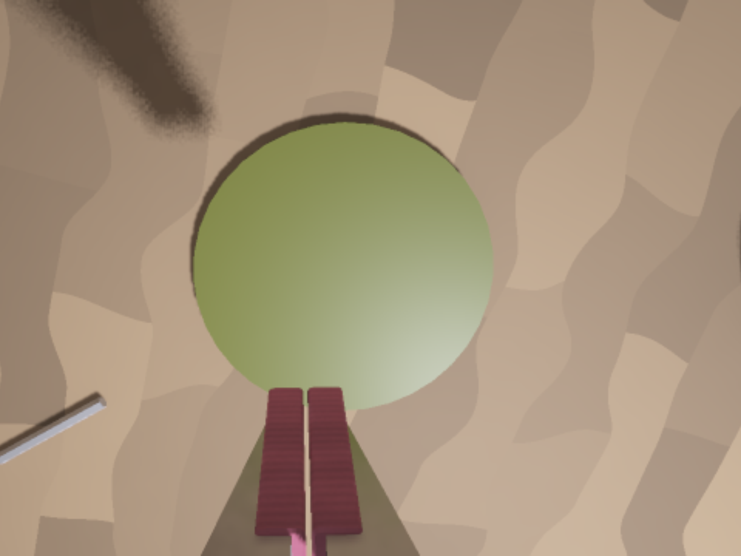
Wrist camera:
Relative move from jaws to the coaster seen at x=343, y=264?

14 millimetres to the right, then 8 millimetres up, then 75 millimetres forward

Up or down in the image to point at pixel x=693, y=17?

up

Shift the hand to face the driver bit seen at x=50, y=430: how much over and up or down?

93 millimetres to the left, then 56 millimetres down

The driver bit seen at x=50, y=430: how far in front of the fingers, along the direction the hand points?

74 millimetres

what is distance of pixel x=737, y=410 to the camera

207 millimetres

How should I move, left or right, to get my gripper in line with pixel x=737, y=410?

right

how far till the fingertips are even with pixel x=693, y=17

81 millimetres

